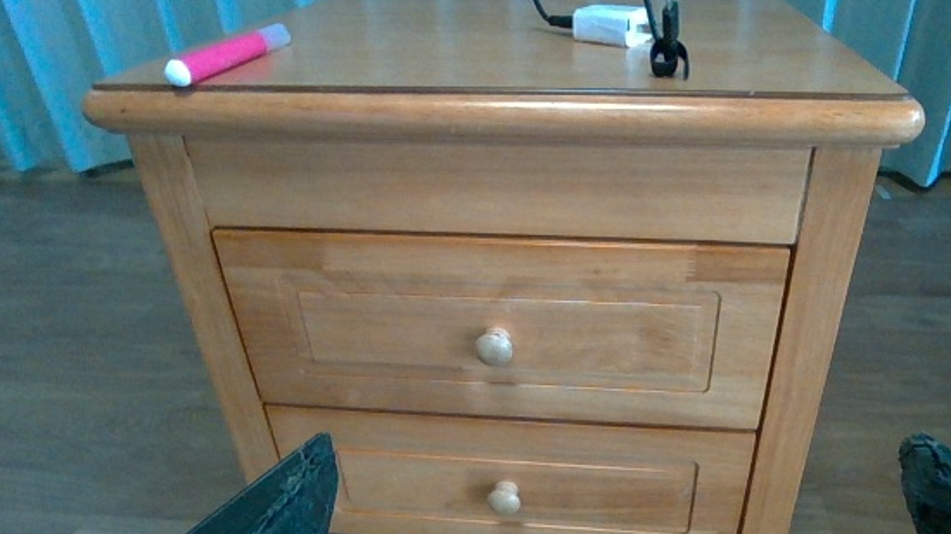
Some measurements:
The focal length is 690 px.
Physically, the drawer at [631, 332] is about 365 mm in length.
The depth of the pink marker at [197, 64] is 407 mm.
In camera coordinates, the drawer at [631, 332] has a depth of 453 mm.
